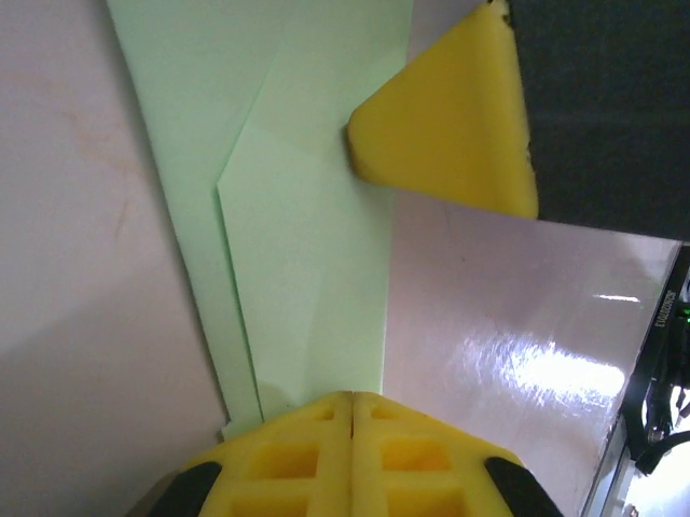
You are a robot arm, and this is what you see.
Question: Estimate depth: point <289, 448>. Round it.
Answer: 7 centimetres

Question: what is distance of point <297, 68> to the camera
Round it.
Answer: 8 centimetres

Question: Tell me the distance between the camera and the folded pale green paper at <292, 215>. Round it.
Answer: 9 centimetres

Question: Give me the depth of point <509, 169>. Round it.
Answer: 7 centimetres

